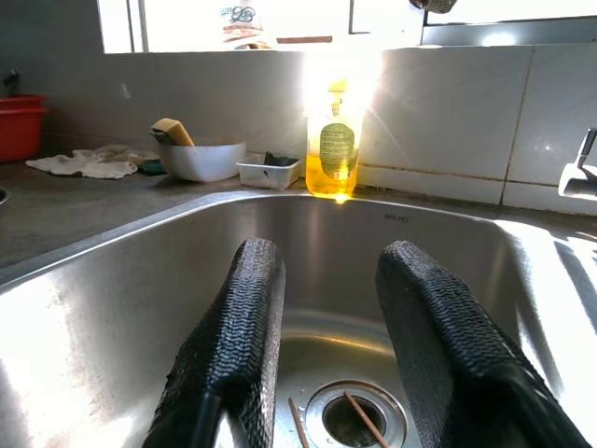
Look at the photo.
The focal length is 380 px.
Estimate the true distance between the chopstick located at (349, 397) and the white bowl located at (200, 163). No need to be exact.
About 35 centimeters.
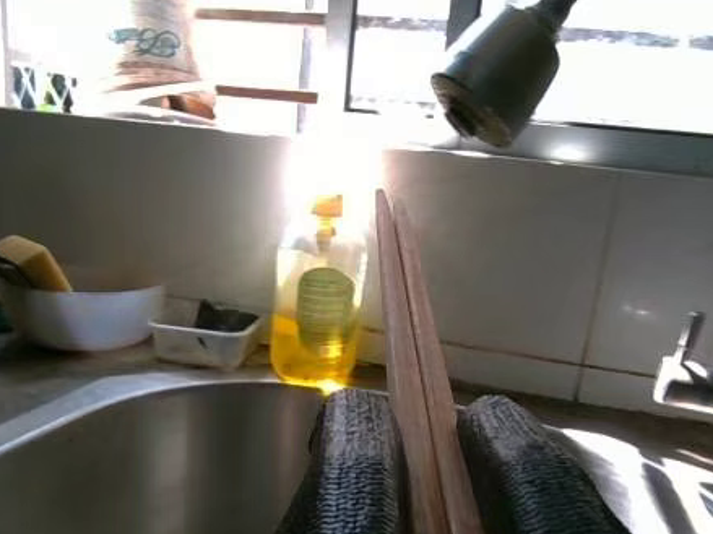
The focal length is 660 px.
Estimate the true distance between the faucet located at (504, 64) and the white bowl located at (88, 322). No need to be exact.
About 38 centimeters.
